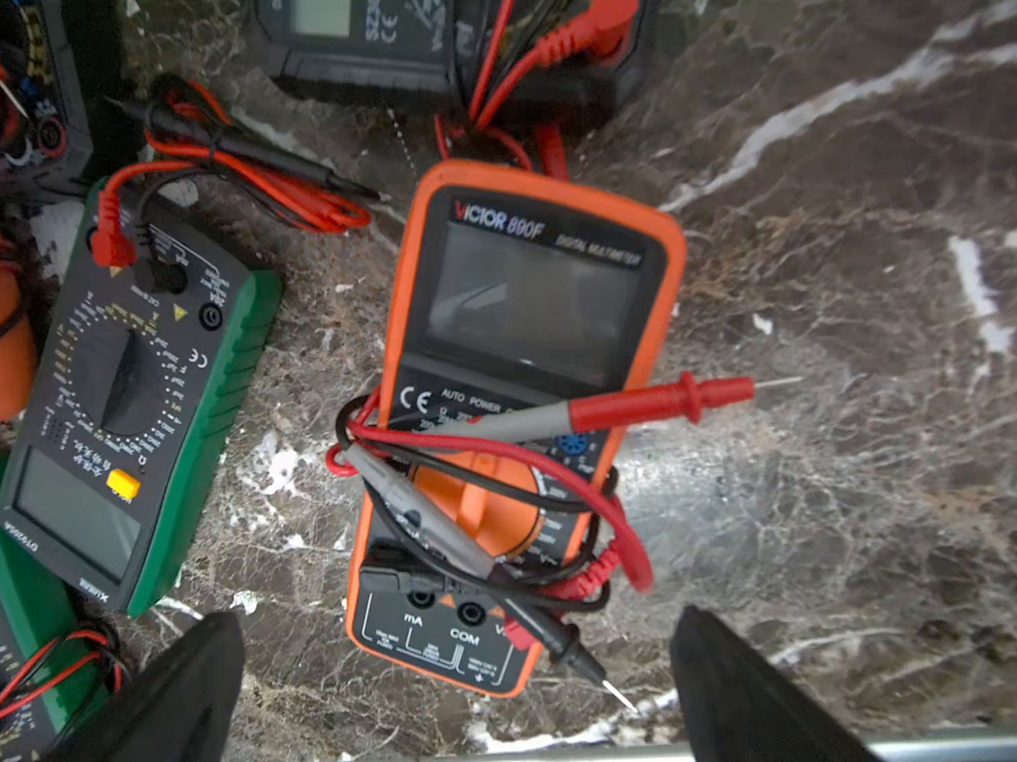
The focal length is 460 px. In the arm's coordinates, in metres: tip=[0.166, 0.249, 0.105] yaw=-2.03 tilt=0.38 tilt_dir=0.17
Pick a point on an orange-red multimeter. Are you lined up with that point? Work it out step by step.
Orange-red multimeter: pixel (539, 267)
Where the gripper would land: (496, 521)
Error right in the picture ≈ 0.010 m
Error up in the picture ≈ 0.074 m
Picture right, in the arm's axes = (cos(yaw), sin(yaw)) = (cos(-2.03), sin(-2.03)) = (-0.443, -0.896)
Picture up, in the arm's axes = (-sin(yaw), cos(yaw)) = (0.896, -0.443)
Move = error right · picture right + error up · picture up = 0.010 · (-0.443, -0.896) + 0.074 · (0.896, -0.443) = (0.062, -0.042) m
New position = tip + move = (0.166, 0.249) + (0.062, -0.042) = (0.228, 0.207) m
Distance to move = √(0.062² + (-0.042)²) = 0.075 m
Lined up (within 0.02 m)? 0.075 ≥ 0.02, so no
